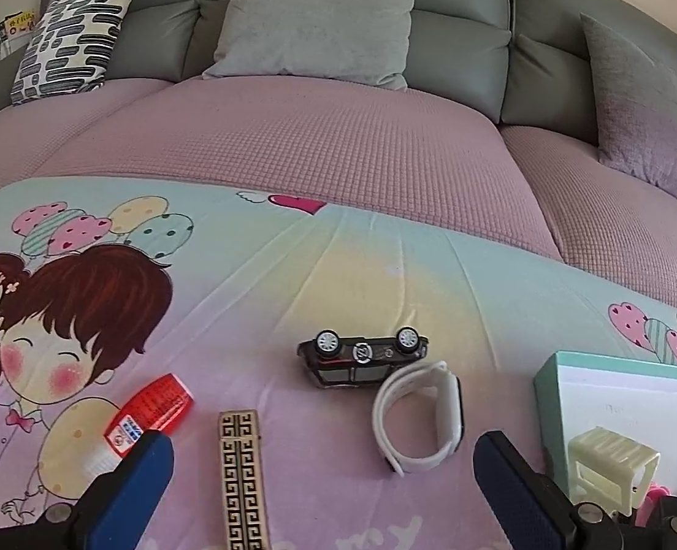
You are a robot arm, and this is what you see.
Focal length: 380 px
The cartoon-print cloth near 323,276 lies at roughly 269 mm from the camera.
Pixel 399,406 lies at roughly 203 mm from the camera.
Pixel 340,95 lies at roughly 591 mm from the camera.
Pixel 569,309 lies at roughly 277 mm from the camera.
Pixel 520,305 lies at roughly 271 mm from the camera.
